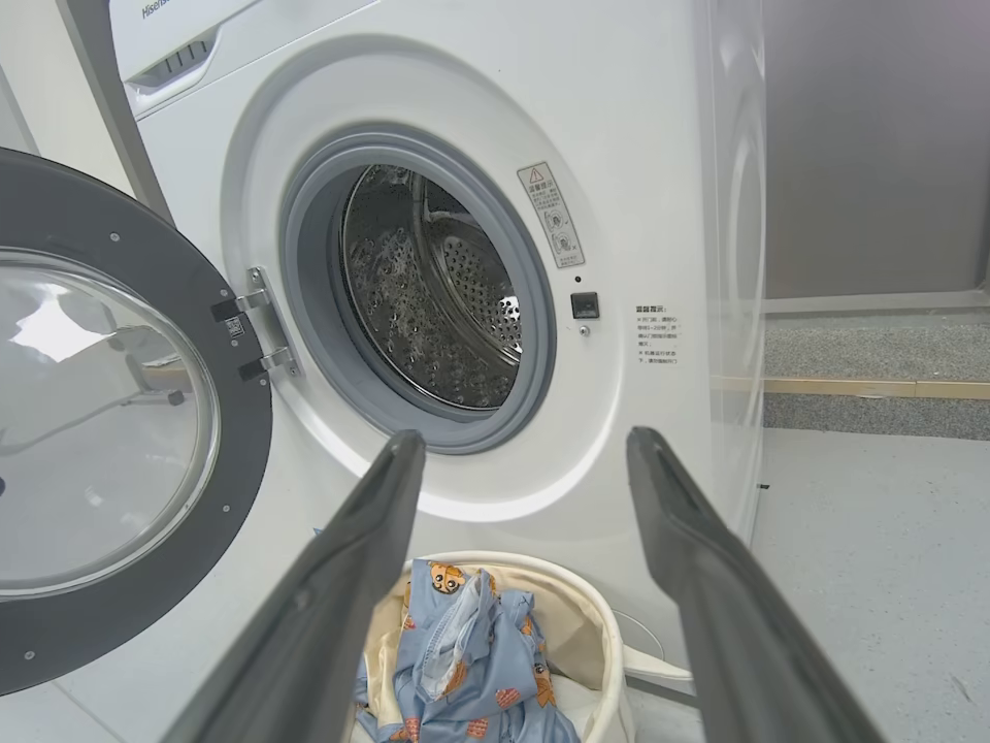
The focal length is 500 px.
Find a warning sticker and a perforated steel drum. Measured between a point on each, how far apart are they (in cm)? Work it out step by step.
Warning sticker: at (535, 176), depth ≈ 39.0 cm
Perforated steel drum: at (430, 290), depth ≈ 88.7 cm
Difference across the image ≈ 17.3 cm
Depth difference = 88.7 - 39.0 = 49.7 cm
Distance = sqrt(difference across the image^2 + depth difference^2) = sqrt(17.3^2 + 49.7^2) = 52.6 cm
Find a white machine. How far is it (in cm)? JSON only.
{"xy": [462, 171], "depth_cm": 41.2}
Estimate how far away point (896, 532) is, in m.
0.735
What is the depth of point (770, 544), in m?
0.754
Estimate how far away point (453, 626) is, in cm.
41.6
